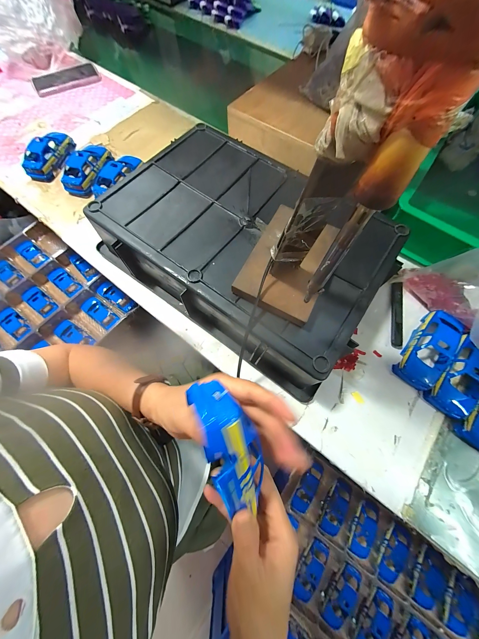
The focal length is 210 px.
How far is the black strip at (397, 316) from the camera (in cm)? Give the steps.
Edges: (396, 282), (396, 349)
Physical span ≈ 11.3 cm
Span in pixels = 349 - 282 = 67 px
Depth = focal length · physical span / span in pixels = 210 · 11.3 / 67 = 35.4 cm
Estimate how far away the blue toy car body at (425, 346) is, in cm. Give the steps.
Edges: (450, 315), (409, 385)
Physical span ≈ 12.5 cm
Span in pixels = √((450 - 409)² + (385 - 315)²) = 81 px
Depth = focal length · physical span / span in pixels = 210 · 12.5 / 81 = 32.4 cm
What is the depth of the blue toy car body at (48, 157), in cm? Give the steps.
Edges: (64, 133), (31, 179)
Physical span ≈ 12.3 cm
Span in pixels = √((64 - 31)² + (179 - 133)²) = 57 px
Depth = focal length · physical span / span in pixels = 210 · 12.3 / 57 = 45.3 cm
